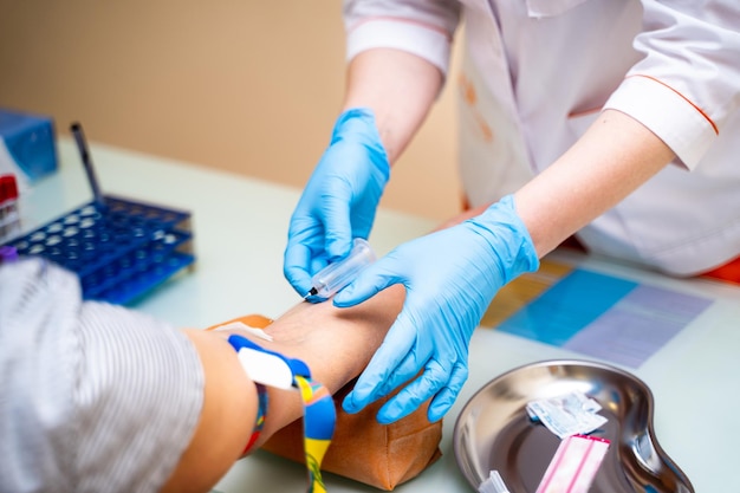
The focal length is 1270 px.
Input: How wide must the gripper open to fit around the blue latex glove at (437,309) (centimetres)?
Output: 9.8
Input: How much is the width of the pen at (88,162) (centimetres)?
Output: 1.0
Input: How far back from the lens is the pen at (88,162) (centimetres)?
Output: 136.0
